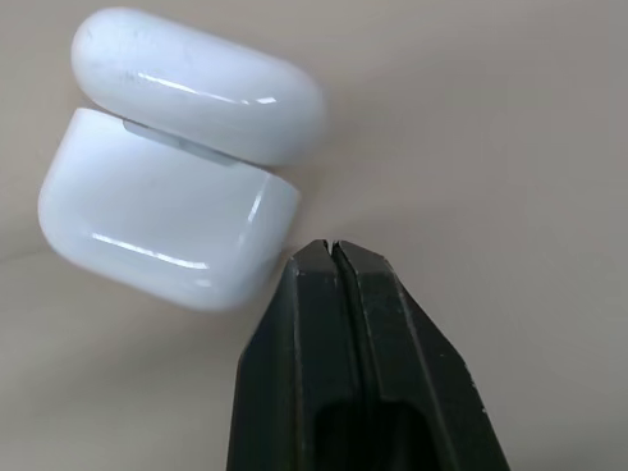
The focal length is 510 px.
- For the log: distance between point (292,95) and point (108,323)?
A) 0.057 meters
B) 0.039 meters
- A) 0.057 meters
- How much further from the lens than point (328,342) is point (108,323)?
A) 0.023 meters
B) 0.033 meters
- B) 0.033 meters
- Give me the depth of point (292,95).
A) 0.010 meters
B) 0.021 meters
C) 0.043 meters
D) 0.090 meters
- D) 0.090 meters
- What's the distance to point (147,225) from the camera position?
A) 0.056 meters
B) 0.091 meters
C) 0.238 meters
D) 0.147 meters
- B) 0.091 meters
